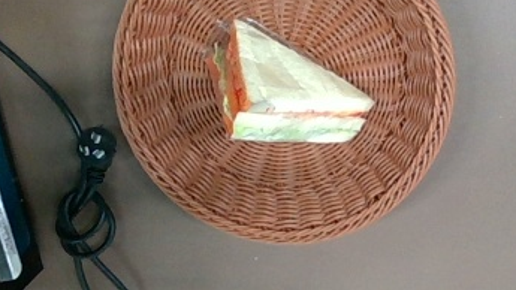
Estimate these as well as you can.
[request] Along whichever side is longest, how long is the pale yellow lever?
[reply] I can't find the pale yellow lever in this picture.
